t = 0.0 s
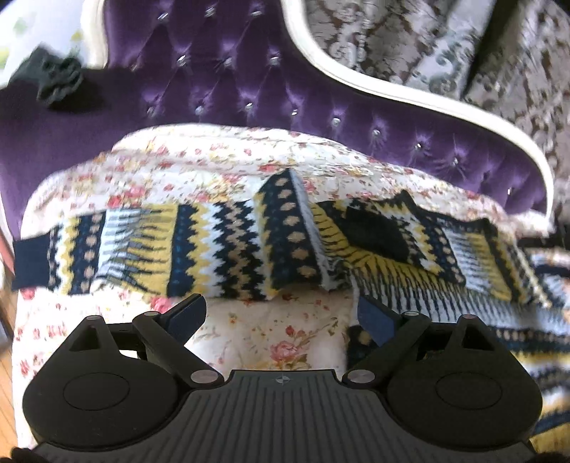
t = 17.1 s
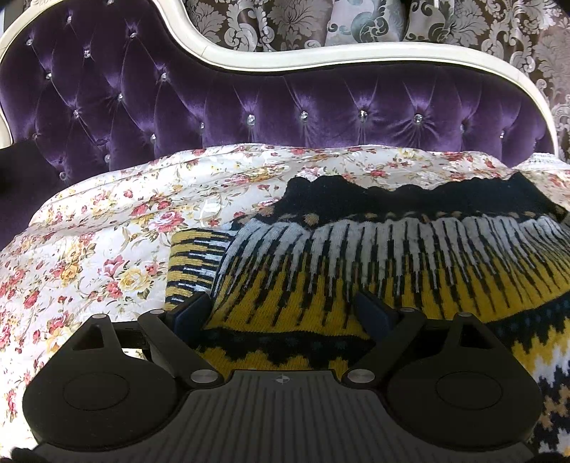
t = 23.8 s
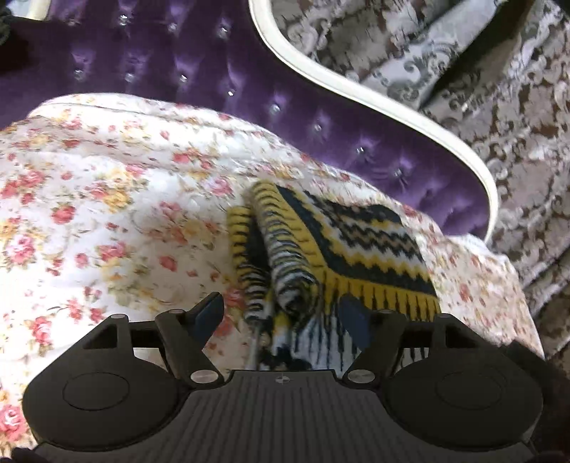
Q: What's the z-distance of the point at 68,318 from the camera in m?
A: 0.130
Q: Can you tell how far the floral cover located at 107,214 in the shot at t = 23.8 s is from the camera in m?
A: 0.193
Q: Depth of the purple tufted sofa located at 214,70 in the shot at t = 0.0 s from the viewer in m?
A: 0.451
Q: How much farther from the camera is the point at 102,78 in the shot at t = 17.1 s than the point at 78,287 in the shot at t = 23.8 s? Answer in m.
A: 0.191
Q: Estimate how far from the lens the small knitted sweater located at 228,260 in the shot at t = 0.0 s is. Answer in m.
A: 0.221
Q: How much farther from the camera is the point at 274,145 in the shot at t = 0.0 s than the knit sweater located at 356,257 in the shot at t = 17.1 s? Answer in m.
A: 0.249
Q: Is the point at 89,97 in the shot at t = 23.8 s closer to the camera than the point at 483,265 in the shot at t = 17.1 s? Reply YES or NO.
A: NO
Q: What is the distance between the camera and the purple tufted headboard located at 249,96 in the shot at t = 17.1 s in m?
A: 0.393
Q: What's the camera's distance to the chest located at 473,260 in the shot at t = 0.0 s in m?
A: 0.260
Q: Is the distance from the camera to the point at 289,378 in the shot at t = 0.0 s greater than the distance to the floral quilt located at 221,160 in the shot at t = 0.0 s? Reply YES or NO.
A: NO
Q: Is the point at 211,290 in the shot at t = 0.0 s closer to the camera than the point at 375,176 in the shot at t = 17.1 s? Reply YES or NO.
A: YES
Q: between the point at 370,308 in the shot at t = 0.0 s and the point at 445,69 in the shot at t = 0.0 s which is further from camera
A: point at 445,69 in the shot at t = 0.0 s
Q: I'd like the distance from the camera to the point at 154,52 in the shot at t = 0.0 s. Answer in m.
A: 0.384
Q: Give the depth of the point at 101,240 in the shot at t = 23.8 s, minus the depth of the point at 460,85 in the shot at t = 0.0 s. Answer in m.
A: -0.223
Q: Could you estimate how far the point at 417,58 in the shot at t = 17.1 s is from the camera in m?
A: 0.315
